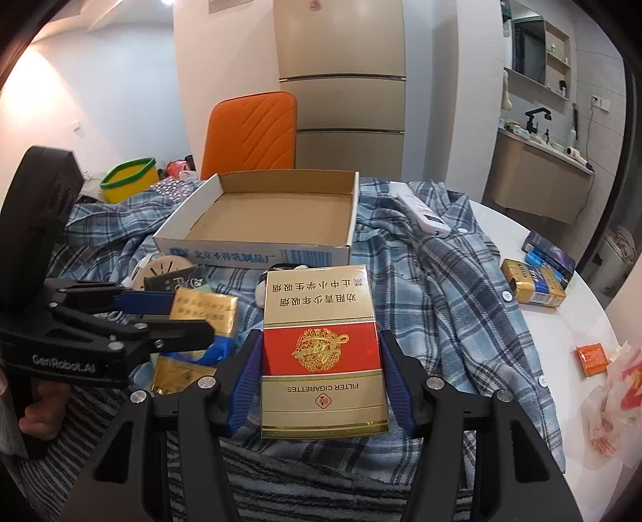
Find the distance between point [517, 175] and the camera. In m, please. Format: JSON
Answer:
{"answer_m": 0.888}
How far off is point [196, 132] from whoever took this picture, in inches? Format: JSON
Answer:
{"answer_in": 56.6}
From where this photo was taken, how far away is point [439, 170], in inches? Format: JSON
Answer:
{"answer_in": 44.1}
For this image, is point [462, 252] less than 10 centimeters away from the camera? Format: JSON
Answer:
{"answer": false}
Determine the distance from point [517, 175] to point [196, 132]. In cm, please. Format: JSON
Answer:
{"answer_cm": 207.2}
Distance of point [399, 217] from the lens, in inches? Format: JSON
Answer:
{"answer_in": 11.5}
